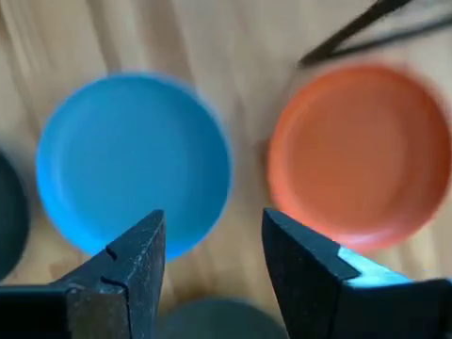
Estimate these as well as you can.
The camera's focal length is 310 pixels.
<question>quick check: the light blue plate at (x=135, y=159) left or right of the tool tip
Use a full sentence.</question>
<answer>The lateral correction needed for the light blue plate at (x=135, y=159) is to the left.</answer>
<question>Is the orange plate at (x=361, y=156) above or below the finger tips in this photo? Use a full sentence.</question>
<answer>The orange plate at (x=361, y=156) appears above the finger tips in the photo.</answer>
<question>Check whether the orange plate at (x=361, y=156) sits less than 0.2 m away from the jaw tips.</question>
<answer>No</answer>
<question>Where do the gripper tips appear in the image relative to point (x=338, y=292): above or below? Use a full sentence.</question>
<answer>The gripper tips appear above point (x=338, y=292) in the image.</answer>
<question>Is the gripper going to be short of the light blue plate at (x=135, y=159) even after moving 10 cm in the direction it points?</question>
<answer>Yes</answer>
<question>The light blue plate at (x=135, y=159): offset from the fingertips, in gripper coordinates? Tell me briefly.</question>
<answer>Go 0.068 m left, 0.052 m down and 0.223 m forward.</answer>
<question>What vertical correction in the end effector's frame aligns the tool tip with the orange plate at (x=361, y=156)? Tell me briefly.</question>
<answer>It's 0.049 m down.</answer>
